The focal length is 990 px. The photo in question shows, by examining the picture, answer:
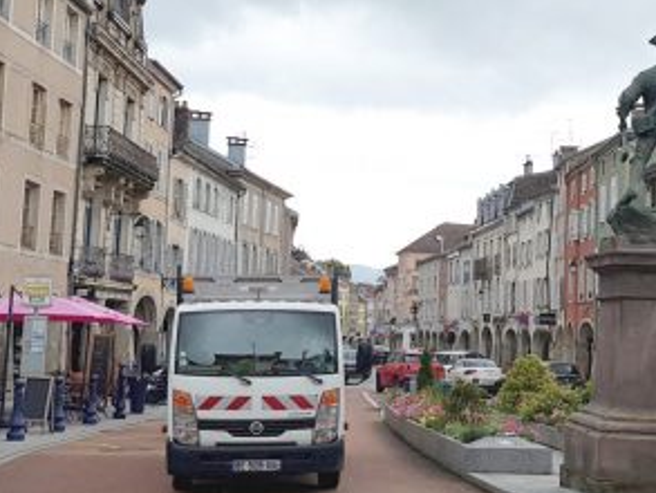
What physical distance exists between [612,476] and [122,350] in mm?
29662

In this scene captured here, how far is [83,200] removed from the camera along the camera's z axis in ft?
108

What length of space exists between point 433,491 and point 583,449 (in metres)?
2.04

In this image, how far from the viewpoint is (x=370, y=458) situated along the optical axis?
51.7ft

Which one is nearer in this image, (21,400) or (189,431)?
(189,431)

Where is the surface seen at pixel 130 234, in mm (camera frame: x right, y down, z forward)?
(-7349, -427, 37994)

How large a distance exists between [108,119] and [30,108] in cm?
598

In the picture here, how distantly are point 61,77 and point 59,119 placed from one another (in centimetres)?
126

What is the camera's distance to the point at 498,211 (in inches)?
2817

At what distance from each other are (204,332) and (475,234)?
216 ft

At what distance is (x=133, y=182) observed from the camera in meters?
36.3

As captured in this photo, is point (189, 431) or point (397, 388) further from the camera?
point (397, 388)

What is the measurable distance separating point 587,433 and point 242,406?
3.91 meters

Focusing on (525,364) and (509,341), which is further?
(509,341)

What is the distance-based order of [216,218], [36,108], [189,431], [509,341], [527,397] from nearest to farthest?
1. [189,431]
2. [527,397]
3. [36,108]
4. [216,218]
5. [509,341]

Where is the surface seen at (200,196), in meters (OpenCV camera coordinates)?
(-6.01, -2.36, 47.94)

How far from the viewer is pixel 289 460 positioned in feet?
37.1

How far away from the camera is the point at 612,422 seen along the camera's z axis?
10.6m

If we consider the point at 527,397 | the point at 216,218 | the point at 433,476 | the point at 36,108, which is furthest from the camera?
the point at 216,218

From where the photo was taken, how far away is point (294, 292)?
546 inches

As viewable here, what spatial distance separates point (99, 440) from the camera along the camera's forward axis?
62.0 ft

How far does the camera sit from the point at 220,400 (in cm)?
1132

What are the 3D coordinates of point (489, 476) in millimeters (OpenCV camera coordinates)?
(2068, 2942, 12447)
